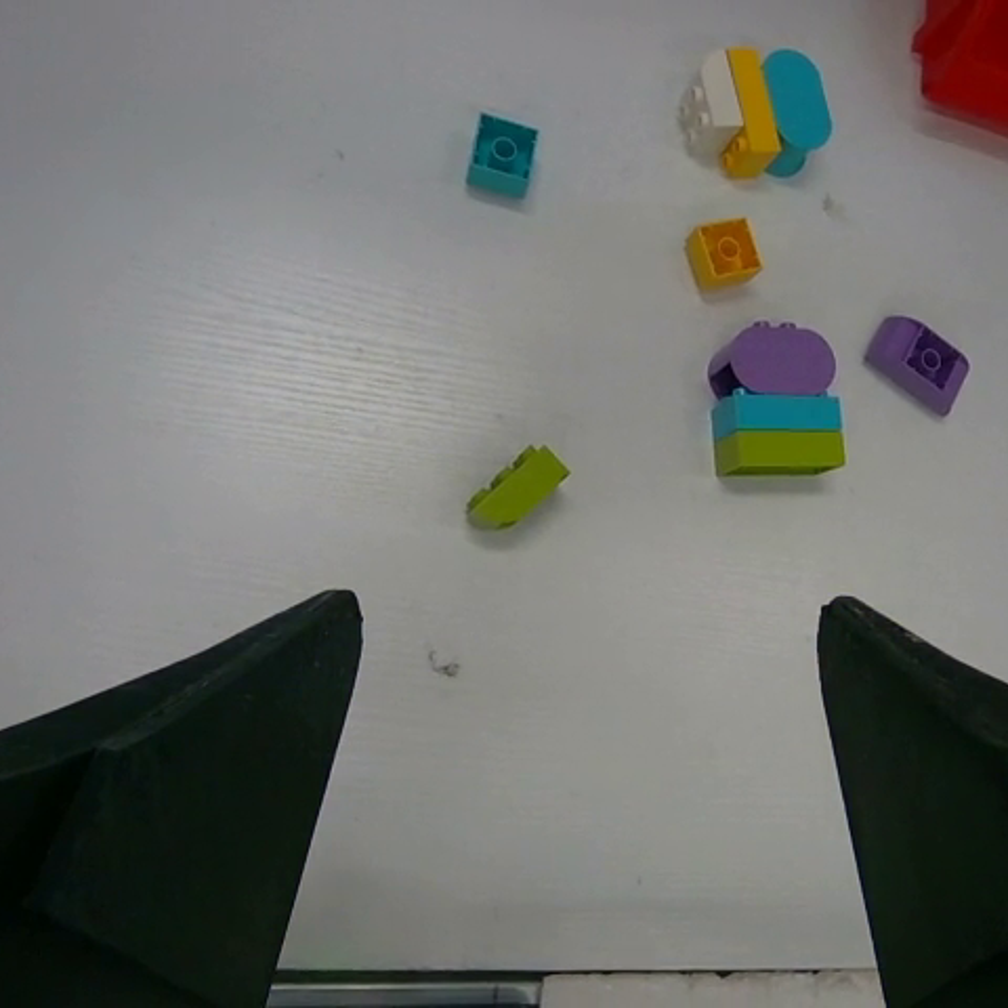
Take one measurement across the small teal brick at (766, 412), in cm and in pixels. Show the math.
Actual span ~ 7.0 cm
Endpoints: (713, 416), (841, 407)
Apparent span = sqrt((841 - 713)**2 + (416 - 407)**2) = 128 px
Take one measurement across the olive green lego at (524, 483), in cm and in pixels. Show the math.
Actual span ~ 5.0 cm
Endpoints: (478, 526), (555, 455)
Apparent span = sqrt((555 - 478)**2 + (526 - 455)**2) = 105 px
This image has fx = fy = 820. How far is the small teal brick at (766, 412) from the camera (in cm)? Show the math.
Distance = focal length * actual span / apparent span = 820 * 7.0 / 128 = 44.8 cm
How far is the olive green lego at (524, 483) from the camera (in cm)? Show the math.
Distance = focal length * actual span / apparent span = 820 * 5.0 / 105 = 39.0 cm
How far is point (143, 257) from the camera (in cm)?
38.6
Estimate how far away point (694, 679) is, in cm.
43.5
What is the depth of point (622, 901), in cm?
40.8
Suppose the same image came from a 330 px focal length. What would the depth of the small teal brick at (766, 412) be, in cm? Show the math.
Distance = focal length * actual span / apparent span = 330 * 7.0 / 128 = 18.0 cm
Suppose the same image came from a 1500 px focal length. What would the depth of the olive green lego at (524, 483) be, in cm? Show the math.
Distance = focal length * actual span / apparent span = 1500 * 5.0 / 105 = 71.4 cm
